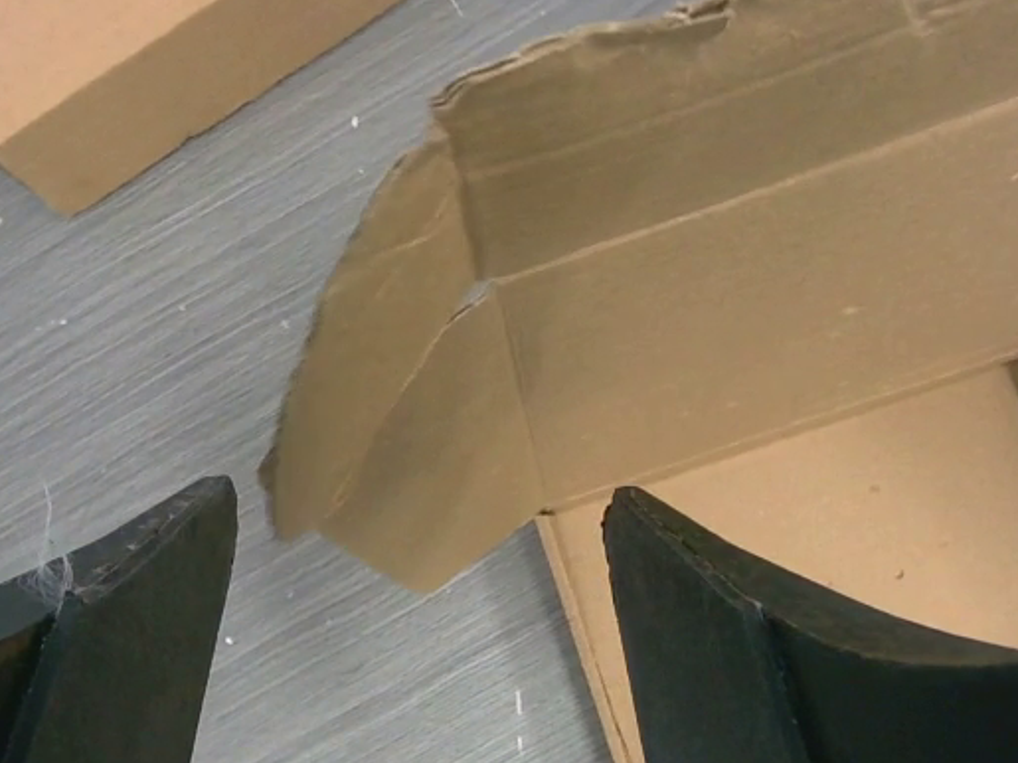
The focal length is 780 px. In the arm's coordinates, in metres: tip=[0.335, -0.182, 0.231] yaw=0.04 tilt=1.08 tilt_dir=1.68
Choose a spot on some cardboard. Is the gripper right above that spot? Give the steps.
Cardboard: pixel (87, 44)
Spot straight below the gripper: (475, 531)
Error right in the picture ≈ -0.173 m
Error up in the picture ≈ 0.220 m
Picture right, in the arm's axes = (cos(yaw), sin(yaw)) = (cos(0.04), sin(0.04)) = (0.999, 0.040)
Picture up, in the arm's axes = (-sin(yaw), cos(yaw)) = (-0.040, 0.999)
Move = error right × picture right + error up × picture up = -0.173 × (0.999, 0.040) + 0.220 × (-0.040, 0.999) = (-0.182, 0.213) m
Target = tip + move = (0.335, -0.182) + (-0.182, 0.213) = (0.153, 0.031) m
Length of the move = √((-0.182)² + 0.213²) = 0.280 m
Lined up (within 0.02 m)? 0.280 ≥ 0.02, so no
